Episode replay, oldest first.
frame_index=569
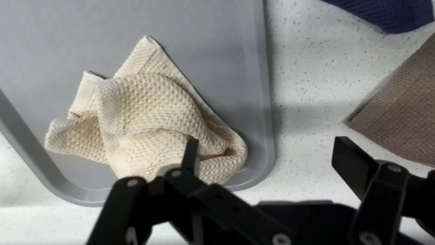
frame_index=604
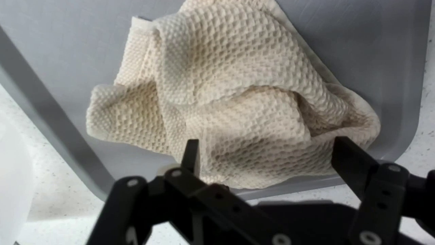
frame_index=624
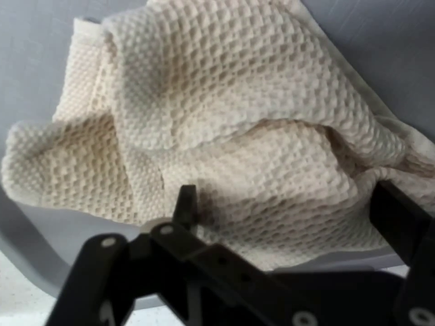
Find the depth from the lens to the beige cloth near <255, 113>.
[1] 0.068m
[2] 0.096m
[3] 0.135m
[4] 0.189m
3
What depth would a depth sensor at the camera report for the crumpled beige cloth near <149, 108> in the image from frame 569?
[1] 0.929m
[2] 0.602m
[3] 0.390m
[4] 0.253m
4
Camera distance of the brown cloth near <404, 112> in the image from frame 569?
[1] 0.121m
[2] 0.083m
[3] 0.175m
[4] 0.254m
4
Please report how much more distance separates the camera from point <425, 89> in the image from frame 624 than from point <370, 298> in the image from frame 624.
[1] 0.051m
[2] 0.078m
2
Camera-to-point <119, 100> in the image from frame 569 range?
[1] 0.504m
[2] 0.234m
2
